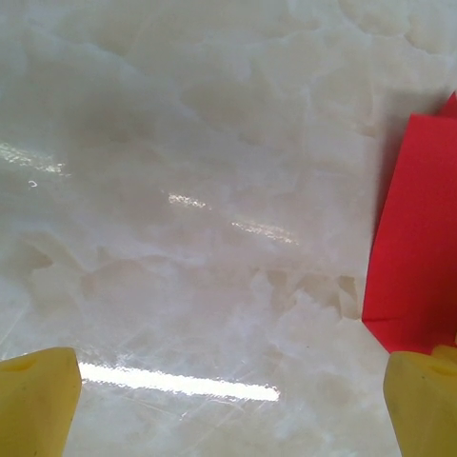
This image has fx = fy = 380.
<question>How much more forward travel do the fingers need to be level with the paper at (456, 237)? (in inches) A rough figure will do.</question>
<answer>4 in.</answer>
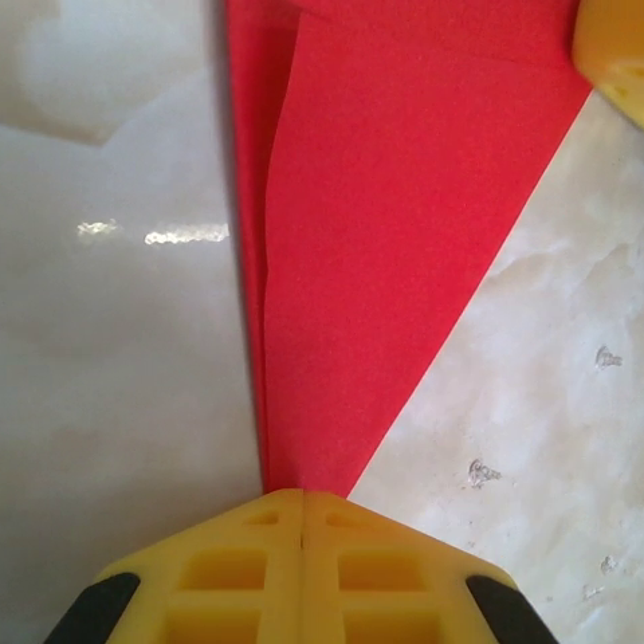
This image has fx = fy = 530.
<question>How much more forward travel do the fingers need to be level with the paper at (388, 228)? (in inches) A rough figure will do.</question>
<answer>1 in.</answer>
